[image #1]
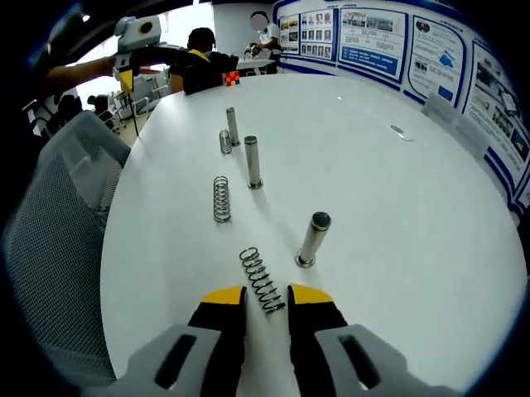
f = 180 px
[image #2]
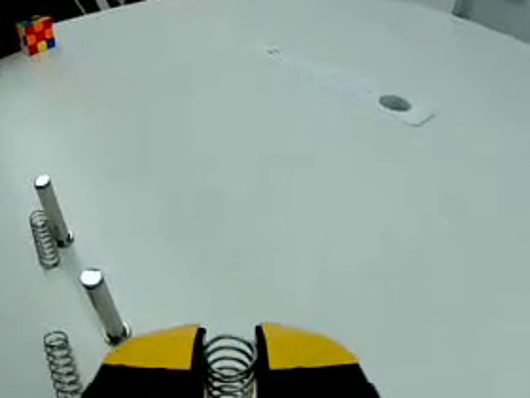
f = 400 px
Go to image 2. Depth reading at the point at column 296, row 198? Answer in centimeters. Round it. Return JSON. {"result_cm": 32}
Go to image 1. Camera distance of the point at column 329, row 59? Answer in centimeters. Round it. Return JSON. {"result_cm": 206}
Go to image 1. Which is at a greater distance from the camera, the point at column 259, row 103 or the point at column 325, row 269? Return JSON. {"result": "point at column 259, row 103"}
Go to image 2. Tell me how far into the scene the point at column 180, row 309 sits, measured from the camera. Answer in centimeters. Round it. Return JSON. {"result_cm": 24}
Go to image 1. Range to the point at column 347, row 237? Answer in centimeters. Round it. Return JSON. {"result_cm": 15}
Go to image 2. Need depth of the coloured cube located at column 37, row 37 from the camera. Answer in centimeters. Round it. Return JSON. {"result_cm": 57}
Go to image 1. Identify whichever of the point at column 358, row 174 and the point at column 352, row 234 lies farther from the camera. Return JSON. {"result": "point at column 358, row 174"}
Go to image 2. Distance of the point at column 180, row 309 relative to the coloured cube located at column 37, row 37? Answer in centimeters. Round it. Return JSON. {"result_cm": 58}
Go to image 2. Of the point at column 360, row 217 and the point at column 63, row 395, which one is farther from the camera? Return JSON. {"result": "point at column 360, row 217"}
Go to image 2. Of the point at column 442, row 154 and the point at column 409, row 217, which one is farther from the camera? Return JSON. {"result": "point at column 442, row 154"}
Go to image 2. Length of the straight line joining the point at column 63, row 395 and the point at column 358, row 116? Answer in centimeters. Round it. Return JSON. {"result_cm": 38}
